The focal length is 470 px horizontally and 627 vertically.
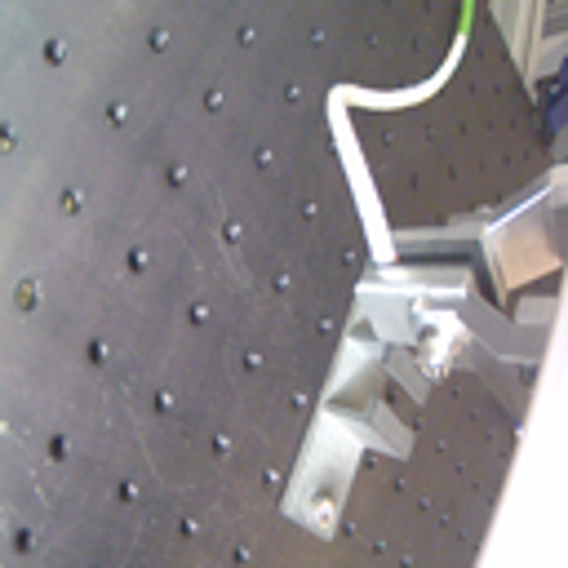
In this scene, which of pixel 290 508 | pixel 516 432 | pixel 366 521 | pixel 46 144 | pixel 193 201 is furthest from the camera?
pixel 516 432

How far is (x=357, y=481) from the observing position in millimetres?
196

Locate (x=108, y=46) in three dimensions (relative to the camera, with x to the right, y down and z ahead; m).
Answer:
(-0.054, -0.056, 0.133)

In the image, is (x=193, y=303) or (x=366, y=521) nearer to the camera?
(x=193, y=303)

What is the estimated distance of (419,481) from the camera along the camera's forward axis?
0.733ft

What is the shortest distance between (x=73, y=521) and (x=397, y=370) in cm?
12.0

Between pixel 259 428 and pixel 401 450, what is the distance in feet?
0.18

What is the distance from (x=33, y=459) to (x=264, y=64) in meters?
0.13

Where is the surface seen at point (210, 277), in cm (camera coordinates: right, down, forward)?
(-2.3, -0.1, 15.4)

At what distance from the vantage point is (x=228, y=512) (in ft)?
0.52

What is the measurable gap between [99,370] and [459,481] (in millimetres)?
206

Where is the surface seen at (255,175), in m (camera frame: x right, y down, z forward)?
(-0.009, -0.029, 0.165)

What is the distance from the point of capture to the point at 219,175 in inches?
6.16

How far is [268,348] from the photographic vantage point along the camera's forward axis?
0.17 m

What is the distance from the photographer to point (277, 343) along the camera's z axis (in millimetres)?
171

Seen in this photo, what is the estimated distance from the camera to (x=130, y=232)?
138mm

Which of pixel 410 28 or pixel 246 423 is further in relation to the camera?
pixel 410 28

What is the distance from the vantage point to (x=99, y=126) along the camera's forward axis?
132mm

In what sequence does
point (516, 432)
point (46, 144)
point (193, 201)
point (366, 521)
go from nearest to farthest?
point (46, 144) → point (193, 201) → point (366, 521) → point (516, 432)

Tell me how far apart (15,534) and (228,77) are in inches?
5.19

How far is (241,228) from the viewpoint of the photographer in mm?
162

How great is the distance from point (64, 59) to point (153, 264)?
55mm

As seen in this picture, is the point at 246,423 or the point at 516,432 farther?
the point at 516,432
